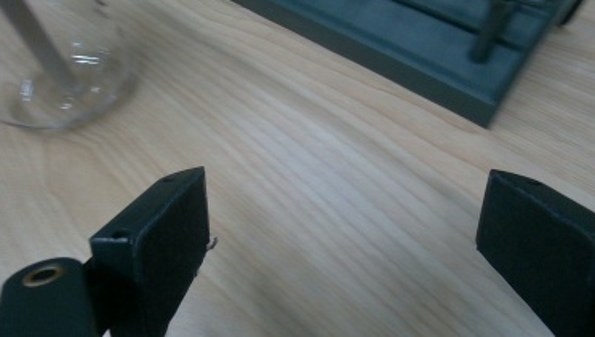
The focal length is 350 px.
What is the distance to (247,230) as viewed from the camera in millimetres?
131

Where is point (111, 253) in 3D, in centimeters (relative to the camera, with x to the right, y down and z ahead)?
(-3.3, 1.5, 6.2)

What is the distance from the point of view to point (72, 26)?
215 millimetres

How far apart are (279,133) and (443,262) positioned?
0.085 m

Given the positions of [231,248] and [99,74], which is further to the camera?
[99,74]

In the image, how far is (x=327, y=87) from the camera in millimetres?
171

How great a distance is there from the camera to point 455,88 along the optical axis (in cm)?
14.7

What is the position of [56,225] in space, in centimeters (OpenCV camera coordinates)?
(-9.5, 2.3, 13.9)

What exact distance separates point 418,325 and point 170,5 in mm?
227

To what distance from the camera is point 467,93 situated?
144 mm

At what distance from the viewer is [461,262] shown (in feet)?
0.386

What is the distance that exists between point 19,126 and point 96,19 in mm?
88

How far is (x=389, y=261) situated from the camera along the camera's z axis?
0.394 feet

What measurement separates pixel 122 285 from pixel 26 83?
0.177 metres

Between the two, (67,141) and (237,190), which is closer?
(237,190)

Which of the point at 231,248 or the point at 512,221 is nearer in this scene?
the point at 512,221

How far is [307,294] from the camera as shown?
116mm

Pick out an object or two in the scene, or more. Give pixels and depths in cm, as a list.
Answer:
- jar (53, 69): 16.6 cm
